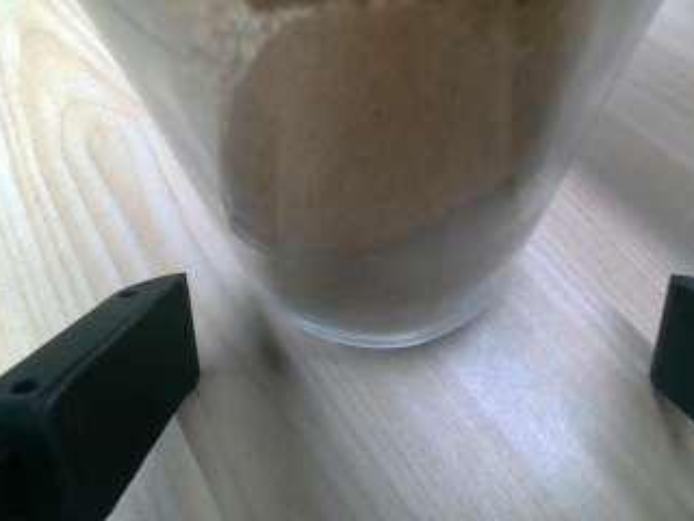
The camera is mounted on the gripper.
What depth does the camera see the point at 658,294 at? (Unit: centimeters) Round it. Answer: 13 centimetres.
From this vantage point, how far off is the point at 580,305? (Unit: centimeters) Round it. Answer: 13 centimetres.
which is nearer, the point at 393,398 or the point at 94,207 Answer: The point at 393,398.
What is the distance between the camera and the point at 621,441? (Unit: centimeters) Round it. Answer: 11 centimetres.
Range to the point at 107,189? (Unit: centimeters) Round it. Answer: 16 centimetres.
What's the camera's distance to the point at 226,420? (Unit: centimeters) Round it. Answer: 12 centimetres.
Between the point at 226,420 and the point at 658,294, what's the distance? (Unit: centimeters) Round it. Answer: 12 centimetres.
